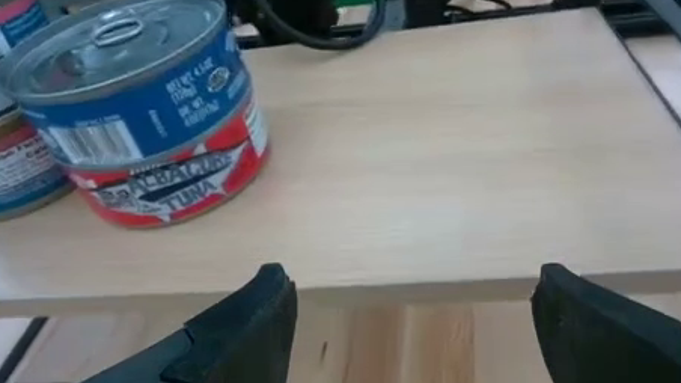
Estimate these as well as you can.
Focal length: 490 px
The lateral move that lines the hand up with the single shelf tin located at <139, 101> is 82 mm left.
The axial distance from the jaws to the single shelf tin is 58 mm.
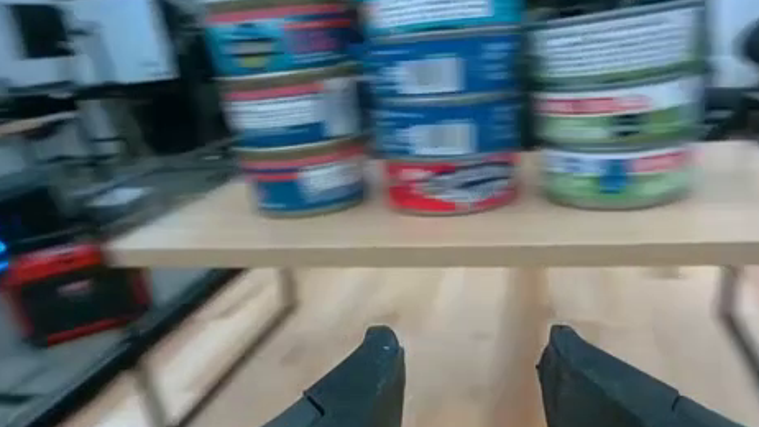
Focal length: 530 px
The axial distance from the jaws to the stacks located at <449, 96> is 222 mm.
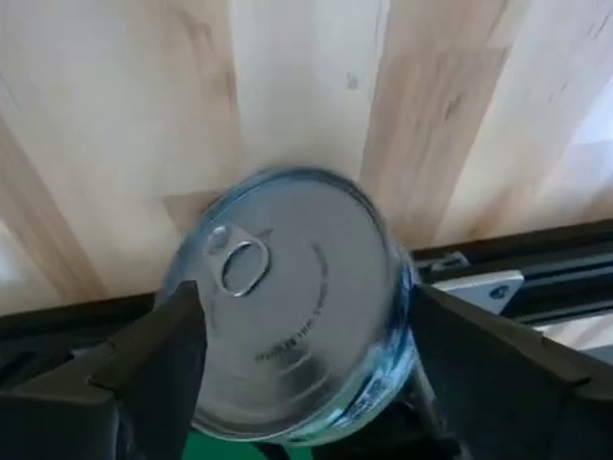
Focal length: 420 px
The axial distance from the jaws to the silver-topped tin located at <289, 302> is 15 mm.
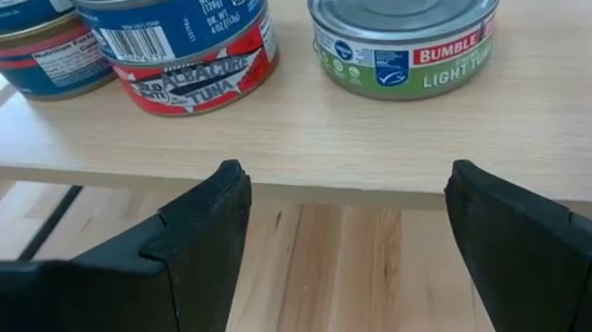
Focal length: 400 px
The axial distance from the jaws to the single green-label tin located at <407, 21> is 71 mm.
